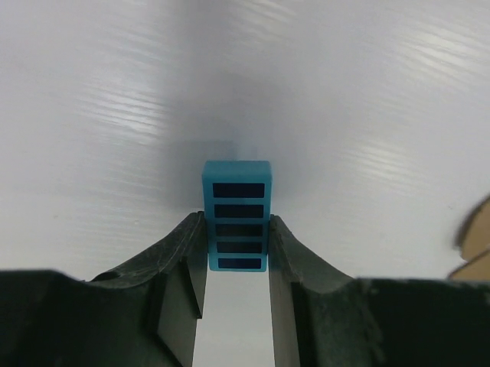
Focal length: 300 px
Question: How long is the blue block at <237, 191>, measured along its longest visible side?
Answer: 5.0 cm

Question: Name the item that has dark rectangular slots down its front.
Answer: A blue slotted block

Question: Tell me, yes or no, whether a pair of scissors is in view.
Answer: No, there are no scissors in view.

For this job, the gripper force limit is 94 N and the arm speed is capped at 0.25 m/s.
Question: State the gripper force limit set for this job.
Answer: The gripper force limit is 94 N.

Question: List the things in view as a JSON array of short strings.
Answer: ["blue slotted block", "black gripper fingers", "pale shiny surface", "tan objects at the right edge"]

